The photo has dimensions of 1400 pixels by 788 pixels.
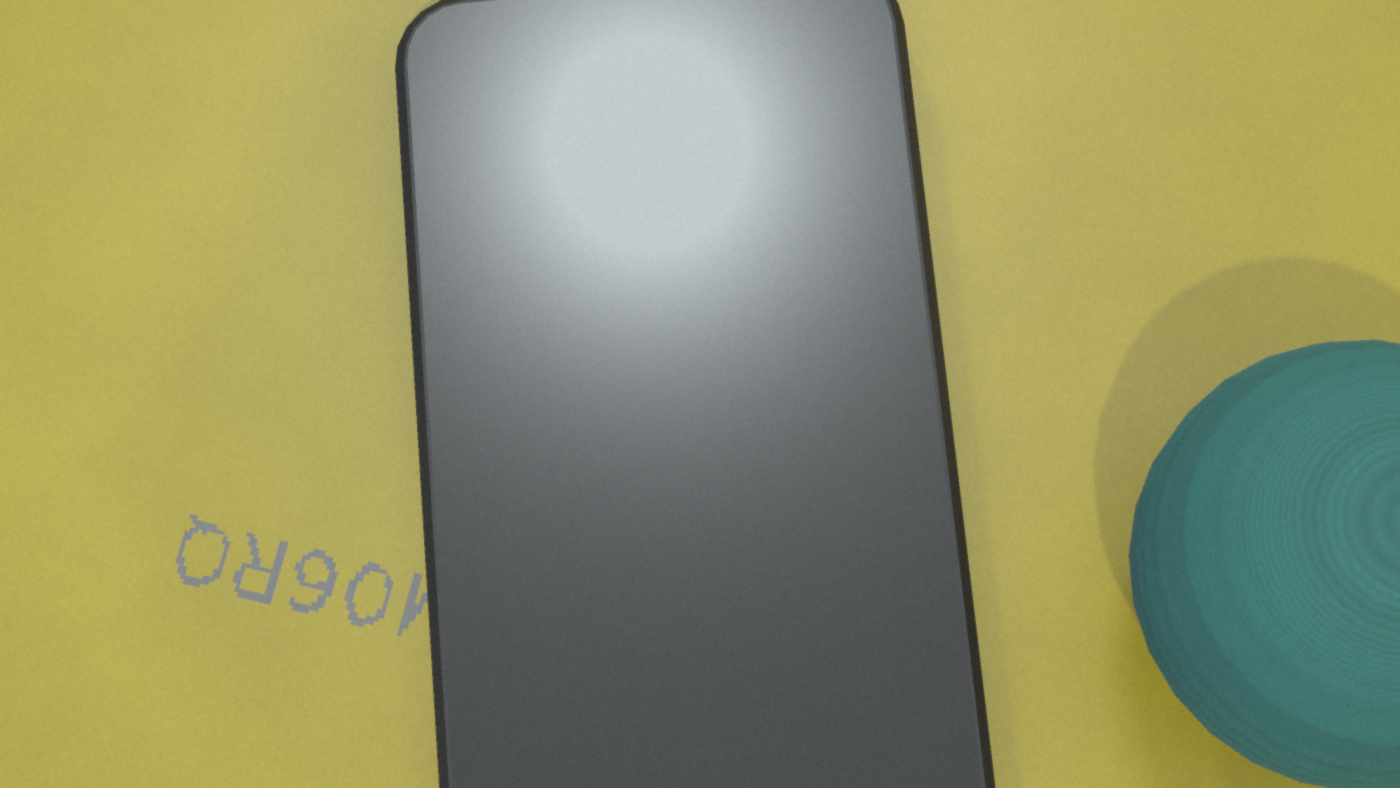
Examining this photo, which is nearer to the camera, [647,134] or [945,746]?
[945,746]

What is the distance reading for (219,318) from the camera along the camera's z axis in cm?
34.1

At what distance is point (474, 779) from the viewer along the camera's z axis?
1.038 ft

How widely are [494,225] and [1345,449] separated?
122mm

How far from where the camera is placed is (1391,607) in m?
0.274

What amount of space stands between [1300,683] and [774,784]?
73 millimetres

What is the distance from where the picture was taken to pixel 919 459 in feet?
1.072

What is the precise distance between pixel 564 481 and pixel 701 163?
0.050 m

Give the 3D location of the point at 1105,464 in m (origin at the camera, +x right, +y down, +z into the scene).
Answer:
(0.057, 0.010, 0.335)

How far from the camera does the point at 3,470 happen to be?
33.6cm

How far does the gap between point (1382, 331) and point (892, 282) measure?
7.1 cm

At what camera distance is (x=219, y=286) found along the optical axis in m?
0.342

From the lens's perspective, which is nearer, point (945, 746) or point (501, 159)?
point (945, 746)

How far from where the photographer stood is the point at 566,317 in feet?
1.090

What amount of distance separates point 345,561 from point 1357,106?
0.524ft

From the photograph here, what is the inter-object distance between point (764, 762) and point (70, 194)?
13.0 centimetres

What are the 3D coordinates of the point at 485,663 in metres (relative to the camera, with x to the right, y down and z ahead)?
(-0.029, 0.036, 0.320)

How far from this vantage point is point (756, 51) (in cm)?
34.2

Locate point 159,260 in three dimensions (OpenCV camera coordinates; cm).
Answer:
(-7.8, -1.9, 34.3)

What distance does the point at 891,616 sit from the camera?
0.321m
